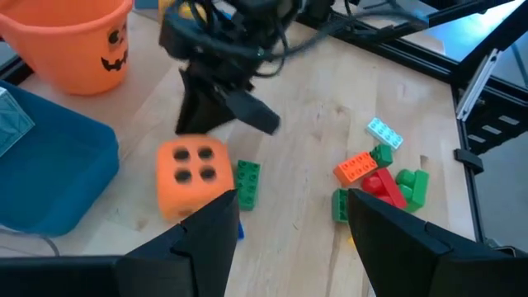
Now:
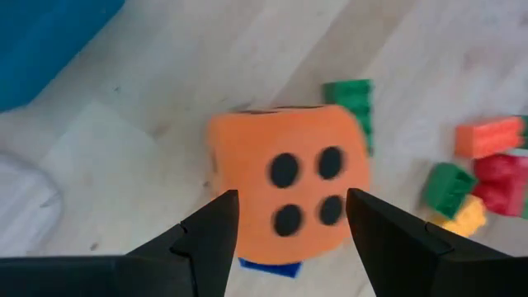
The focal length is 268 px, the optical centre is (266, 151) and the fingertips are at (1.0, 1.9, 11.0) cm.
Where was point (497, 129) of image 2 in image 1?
[355, 160]
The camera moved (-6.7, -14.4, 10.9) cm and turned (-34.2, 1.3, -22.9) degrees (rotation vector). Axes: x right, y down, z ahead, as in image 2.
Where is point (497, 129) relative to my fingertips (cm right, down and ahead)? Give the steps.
In image 1: (355, 160)
Lens distortion: small
Without the rotation = (355, 160) rotated by (34.2, -1.3, 22.9) degrees = (382, 29)
Parallax in x = 382 - 497 = -115 px
Pixels from centre = 382 - 266 = 116 px
Depth = (focal length * move right - pixels from centre * move ahead) / parallax = (268 * (-6.7) - 116 * 10.9) / (-115) = (-1795.6 - 1264.4) / (-115) = -3060 / (-115) = 26.6 cm
Right of the camera: about 23.3 cm
Down from the camera: about -2.2 cm
Offset = (right, down, depth) - fingertips = (23.3, -2.2, 26.6) - (1.0, 1.9, 11.0) = (22.3, -4.1, 15.6) cm
Would closing now pinch that exact spot? no
